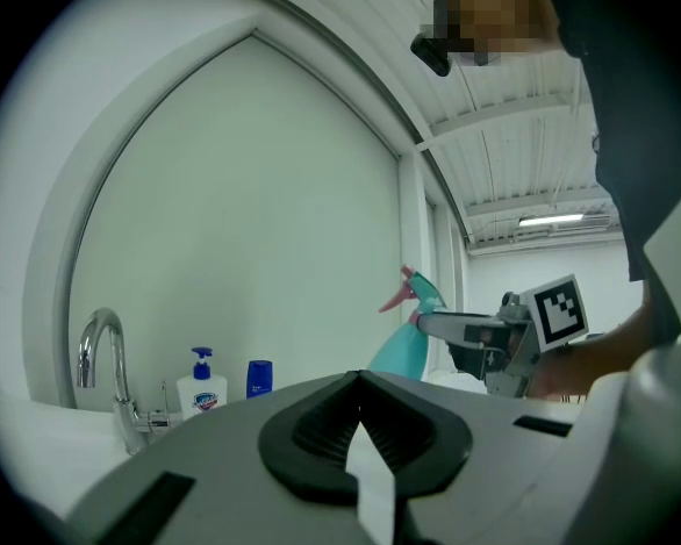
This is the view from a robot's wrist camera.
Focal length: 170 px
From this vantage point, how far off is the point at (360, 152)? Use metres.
About 1.079 m.

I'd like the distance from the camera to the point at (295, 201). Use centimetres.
About 68.1 cm.

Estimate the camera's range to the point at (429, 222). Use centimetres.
About 200.6 cm.

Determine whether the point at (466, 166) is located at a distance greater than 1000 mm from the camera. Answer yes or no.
Yes.

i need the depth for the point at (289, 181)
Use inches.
About 26.3 in.

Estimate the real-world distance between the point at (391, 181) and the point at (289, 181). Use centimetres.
About 100.5 cm.

